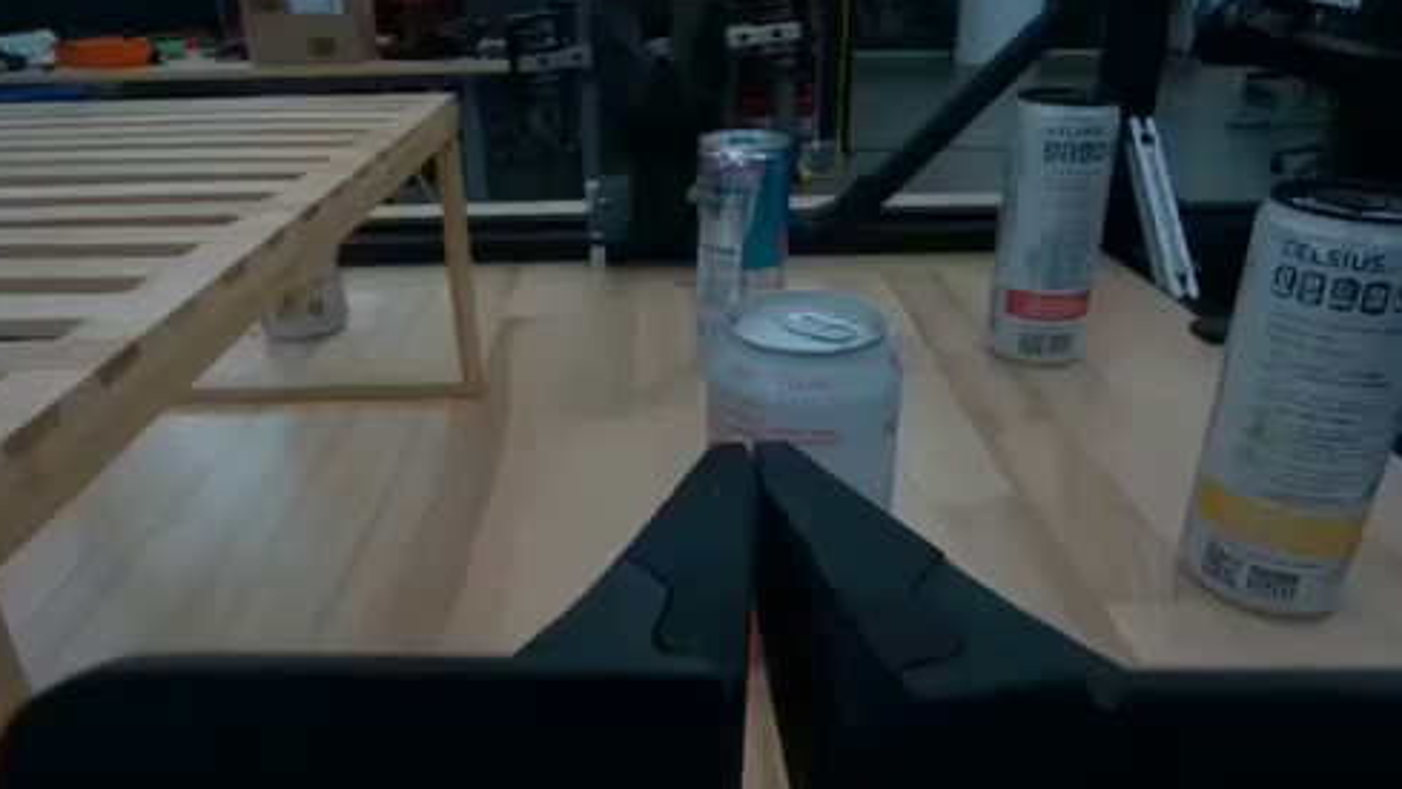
Operator: What length does the tall can located at column 1351, row 251 have in cm? No need to be exact.
Robot: around 16 centimeters
Operator: How far from the camera would you say the tall can located at column 1351, row 251 is in cm? No need to be exact.
Robot: around 29 centimeters
Operator: Kindly provide the distance between the tall can located at column 1351, row 251 and the white can located at column 804, row 371. (in cm) No need to be exact.
Robot: around 18 centimeters
